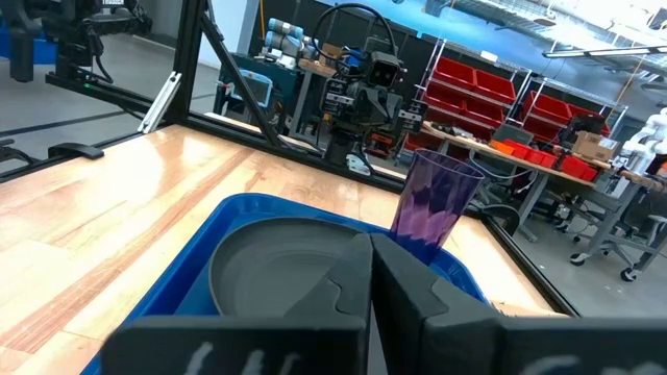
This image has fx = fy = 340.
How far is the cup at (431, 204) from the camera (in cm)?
42.4
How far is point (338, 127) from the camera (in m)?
0.721
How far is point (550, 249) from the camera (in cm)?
317.4
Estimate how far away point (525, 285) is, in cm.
52.5
